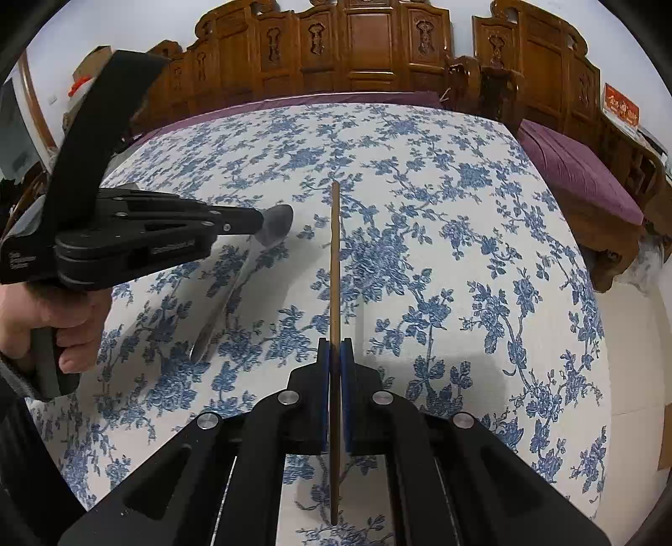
How much more remote from the camera is the worktop at (462, 210) than the spot at pixel (292, 424)? Answer: 169 millimetres
If I'm looking through this camera, how far away is the spot at pixel (458, 237)? Answer: 217 millimetres
Estimate the distance from the camera to the spot at pixel (250, 397). Answer: 157 millimetres
Which is more close to camera, the chopstick at (335, 261) or the spoon at (275, 225)? Answer: the chopstick
Estimate the distance that separates the spot at pixel (295, 159) and the chopstick at (335, 261). Answer: 246 millimetres
Which is nearer in depth, the spot at pixel (295, 159) or the spot at pixel (369, 76)? Answer: the spot at pixel (295, 159)
What distance separates the spot at pixel (406, 115) from the camera? Answer: 412 millimetres
If I'm looking through this camera, how far away is the spot at pixel (185, 381)? Answer: 165 millimetres
